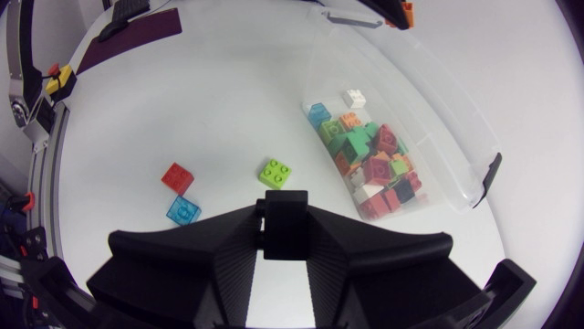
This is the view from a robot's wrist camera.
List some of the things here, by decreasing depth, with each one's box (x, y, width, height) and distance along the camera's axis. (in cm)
- dark purple mat: [76, 8, 106, 67]; 44.8 cm
- blue translucent toy brick: [308, 103, 23, 27]; 31.0 cm
- lime green toy brick: [318, 120, 27, 25]; 30.0 cm
- orange toy brick: [335, 152, 25, 24]; 29.2 cm
- lime green toy brick: [258, 159, 33, 31]; 26.7 cm
- white toy brick: [353, 185, 30, 20]; 25.3 cm
- orange toy brick: [339, 112, 22, 20]; 24.3 cm
- red toy brick: [162, 163, 32, 33]; 24.0 cm
- red toy brick: [360, 194, 30, 24]; 23.8 cm
- red toy brick: [363, 157, 28, 29]; 22.1 cm
- blue translucent toy brick: [166, 196, 35, 30]; 22.0 cm
- white toy brick: [342, 90, 24, 19]; 21.8 cm
- lime green toy brick: [364, 122, 15, 17]; 20.7 cm
- red toy brick: [383, 189, 18, 23]; 20.6 cm
- red toy brick: [374, 124, 24, 31]; 19.1 cm
- lime green toy brick: [397, 138, 12, 17]; 17.1 cm
- clear plastic bin: [301, 7, 199, 208]; 16.9 cm
- red toy brick: [405, 171, 17, 21]; 16.7 cm

